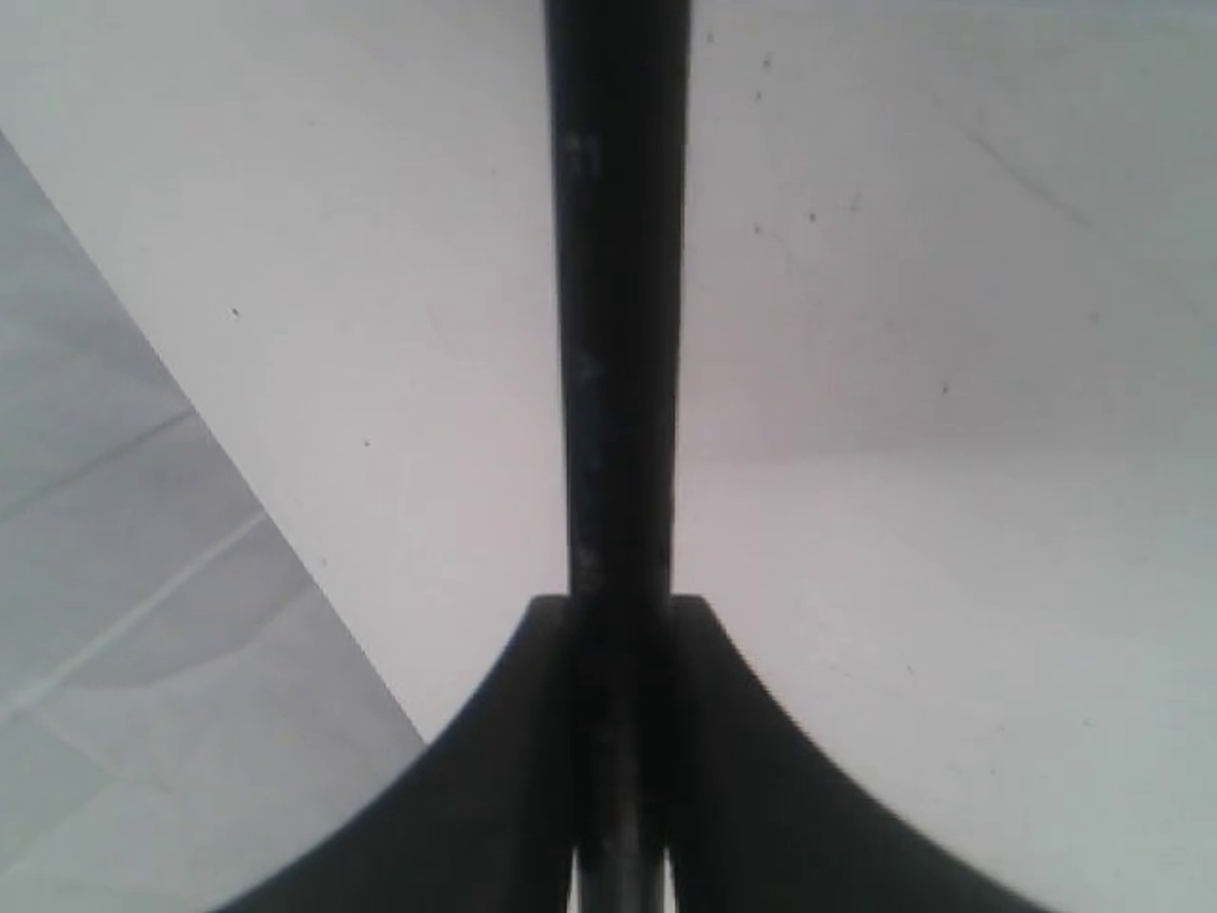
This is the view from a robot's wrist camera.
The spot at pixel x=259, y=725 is 0.027 meters above the table.
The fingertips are 0.045 meters off the table.
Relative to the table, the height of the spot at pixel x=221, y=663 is 0.026 meters.
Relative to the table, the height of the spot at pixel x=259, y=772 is 0.036 meters.
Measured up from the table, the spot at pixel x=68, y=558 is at 0.044 meters.
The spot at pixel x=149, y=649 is 0.041 meters above the table.
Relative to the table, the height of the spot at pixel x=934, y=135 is 0.000 meters.
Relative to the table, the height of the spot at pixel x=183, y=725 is 0.047 meters.
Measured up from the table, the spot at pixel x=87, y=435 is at 0.017 meters.
